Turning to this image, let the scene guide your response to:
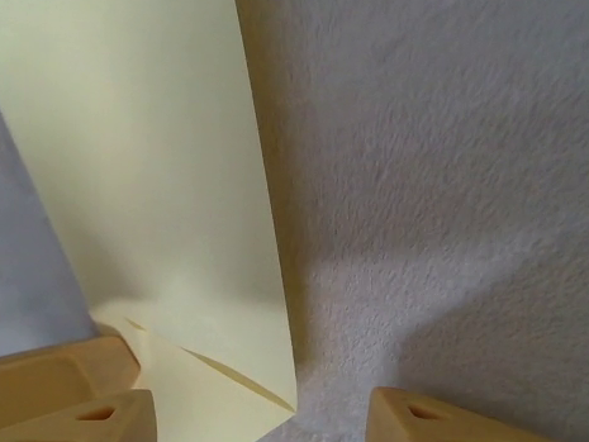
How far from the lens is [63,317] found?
0.642 ft

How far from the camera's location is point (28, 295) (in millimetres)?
214

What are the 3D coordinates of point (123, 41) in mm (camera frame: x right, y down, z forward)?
(-36, -38, 104)

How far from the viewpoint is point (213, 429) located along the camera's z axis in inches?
5.63

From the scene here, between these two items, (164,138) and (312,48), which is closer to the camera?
(312,48)

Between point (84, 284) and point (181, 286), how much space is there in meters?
0.060

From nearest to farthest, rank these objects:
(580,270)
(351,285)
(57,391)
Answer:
(580,270), (351,285), (57,391)

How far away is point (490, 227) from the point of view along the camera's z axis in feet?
0.240

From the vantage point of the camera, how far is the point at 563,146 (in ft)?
0.209

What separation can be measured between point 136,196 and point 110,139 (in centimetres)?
1.5

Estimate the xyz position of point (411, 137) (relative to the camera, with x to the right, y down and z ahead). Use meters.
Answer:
(0.017, -0.012, 0.075)

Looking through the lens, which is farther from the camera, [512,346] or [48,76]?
[48,76]

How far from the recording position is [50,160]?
14.5 cm

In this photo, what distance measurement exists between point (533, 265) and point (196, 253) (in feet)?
0.239

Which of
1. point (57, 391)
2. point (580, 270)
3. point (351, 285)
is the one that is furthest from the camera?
point (57, 391)

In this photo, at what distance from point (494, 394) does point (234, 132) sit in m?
0.065

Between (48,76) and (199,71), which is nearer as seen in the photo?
(199,71)

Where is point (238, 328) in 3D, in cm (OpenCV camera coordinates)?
(-1.4, 2.6, 11.9)

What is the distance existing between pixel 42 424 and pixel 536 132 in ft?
0.267

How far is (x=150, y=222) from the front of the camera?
124 millimetres

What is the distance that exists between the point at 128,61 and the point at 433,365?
8.7 centimetres

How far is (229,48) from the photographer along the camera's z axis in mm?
89

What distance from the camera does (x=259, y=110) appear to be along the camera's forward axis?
0.092 meters
